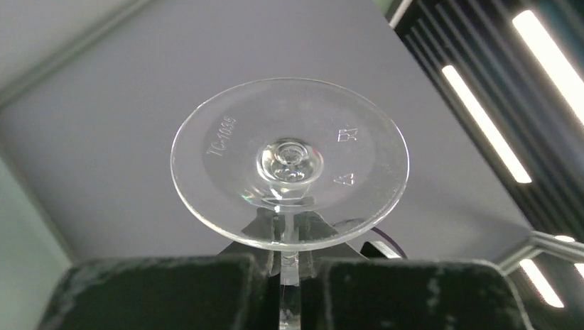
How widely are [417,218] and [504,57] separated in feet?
6.52

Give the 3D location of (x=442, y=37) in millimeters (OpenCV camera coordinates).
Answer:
(1307, -1106, 2612)

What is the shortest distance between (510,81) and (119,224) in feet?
8.36

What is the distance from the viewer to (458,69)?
8.609 feet

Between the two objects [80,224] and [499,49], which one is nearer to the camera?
[80,224]

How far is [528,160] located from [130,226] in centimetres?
286.1

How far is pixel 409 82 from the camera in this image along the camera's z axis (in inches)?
29.67

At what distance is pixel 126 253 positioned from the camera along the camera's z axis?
766mm

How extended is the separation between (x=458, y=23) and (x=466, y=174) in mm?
2137

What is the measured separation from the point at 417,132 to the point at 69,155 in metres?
0.88

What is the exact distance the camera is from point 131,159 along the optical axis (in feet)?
2.53

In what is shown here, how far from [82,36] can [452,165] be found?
968 millimetres

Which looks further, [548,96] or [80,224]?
[548,96]

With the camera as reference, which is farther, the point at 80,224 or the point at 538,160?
the point at 538,160

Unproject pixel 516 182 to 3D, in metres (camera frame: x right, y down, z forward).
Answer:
(1.955, 0.148, 2.592)

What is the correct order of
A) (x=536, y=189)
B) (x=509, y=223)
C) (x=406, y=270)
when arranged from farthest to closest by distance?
(x=536, y=189) > (x=509, y=223) > (x=406, y=270)

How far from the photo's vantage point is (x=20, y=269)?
1.924 ft

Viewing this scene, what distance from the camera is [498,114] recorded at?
2454 mm

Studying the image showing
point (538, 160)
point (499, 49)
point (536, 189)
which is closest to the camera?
point (499, 49)

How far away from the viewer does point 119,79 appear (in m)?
0.77

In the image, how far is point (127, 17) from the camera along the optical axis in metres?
0.77

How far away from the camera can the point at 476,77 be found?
2466mm

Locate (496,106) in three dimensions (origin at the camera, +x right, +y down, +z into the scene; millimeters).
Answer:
(1660, -479, 2428)
